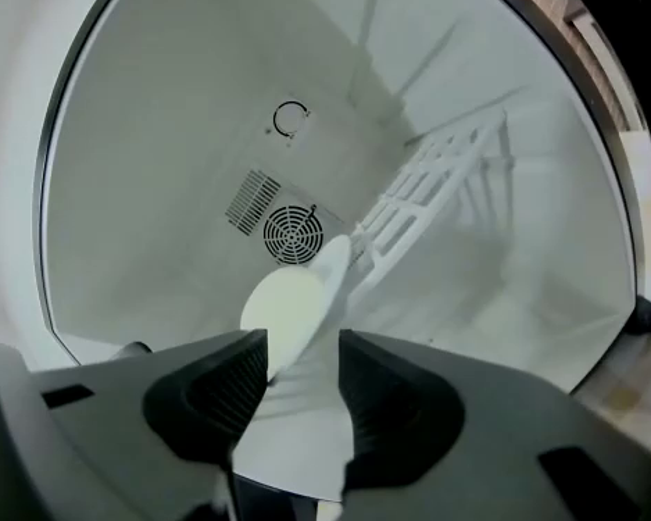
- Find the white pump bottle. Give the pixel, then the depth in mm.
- White pump bottle not visible.
- Need depth of the round fan vent from the camera. In mm, please.
- 276 millimeters.
- distance camera the spot at x=421, y=75
In mm, please.
- 93 millimeters.
